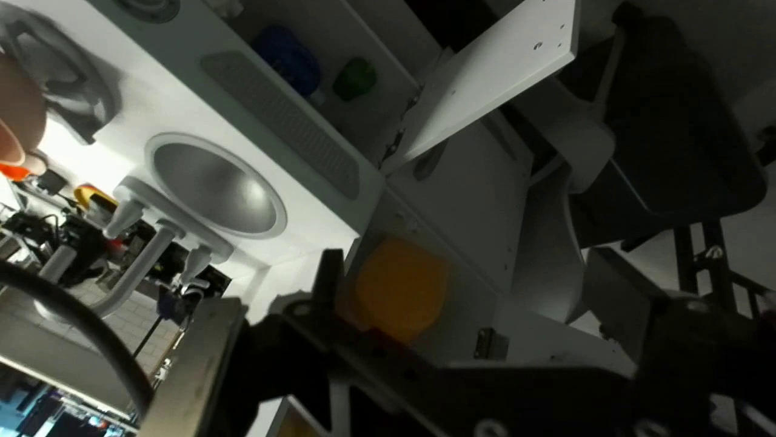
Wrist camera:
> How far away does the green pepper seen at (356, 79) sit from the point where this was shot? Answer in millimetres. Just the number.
601
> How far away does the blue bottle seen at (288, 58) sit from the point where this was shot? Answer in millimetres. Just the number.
601
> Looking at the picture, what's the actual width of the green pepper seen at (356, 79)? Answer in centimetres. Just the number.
6.4
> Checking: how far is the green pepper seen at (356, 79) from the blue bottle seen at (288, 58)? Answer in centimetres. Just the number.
9.6
